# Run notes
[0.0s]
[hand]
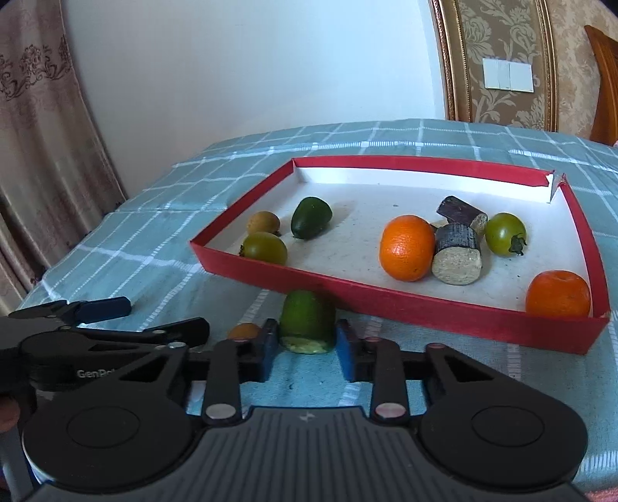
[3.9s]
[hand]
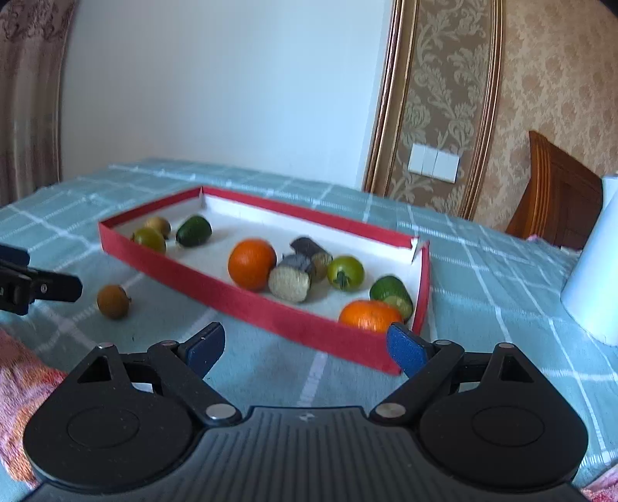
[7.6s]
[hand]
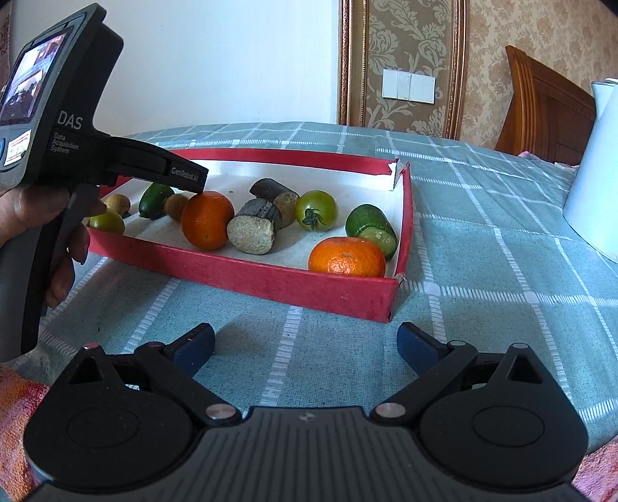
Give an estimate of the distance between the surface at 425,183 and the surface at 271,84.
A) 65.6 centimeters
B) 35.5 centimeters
A)
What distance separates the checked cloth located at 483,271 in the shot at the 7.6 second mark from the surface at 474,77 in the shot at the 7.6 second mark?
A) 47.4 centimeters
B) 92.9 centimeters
B)
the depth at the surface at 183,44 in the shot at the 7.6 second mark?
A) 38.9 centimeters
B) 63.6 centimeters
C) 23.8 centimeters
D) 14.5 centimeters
B)
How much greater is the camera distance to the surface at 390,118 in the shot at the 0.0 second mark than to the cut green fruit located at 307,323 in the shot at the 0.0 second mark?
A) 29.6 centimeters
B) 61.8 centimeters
B)
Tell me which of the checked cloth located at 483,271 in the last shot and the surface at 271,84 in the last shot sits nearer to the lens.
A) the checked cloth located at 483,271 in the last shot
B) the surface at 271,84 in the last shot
A)
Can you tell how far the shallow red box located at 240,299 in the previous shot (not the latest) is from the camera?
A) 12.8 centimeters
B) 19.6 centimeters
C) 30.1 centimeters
B)
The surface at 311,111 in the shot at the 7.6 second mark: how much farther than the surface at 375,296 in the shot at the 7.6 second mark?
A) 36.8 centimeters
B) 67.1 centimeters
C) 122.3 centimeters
B)
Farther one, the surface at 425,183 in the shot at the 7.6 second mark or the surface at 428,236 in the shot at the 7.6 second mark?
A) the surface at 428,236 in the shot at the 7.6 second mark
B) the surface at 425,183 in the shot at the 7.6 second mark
B)
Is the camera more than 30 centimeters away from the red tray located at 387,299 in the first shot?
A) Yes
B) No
B)
